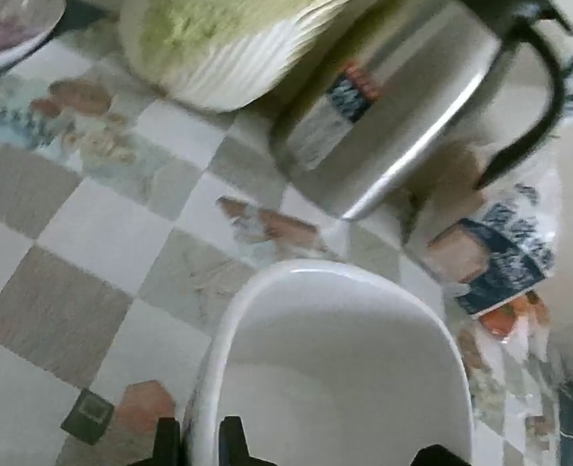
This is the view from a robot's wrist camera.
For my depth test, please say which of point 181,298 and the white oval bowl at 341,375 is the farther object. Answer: point 181,298
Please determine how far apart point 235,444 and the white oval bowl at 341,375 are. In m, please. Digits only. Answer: 0.081
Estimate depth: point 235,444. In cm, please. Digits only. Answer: 9.1
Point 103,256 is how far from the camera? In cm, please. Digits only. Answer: 21.4
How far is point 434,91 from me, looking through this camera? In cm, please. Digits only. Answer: 28.0
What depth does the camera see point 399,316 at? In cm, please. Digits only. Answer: 14.6
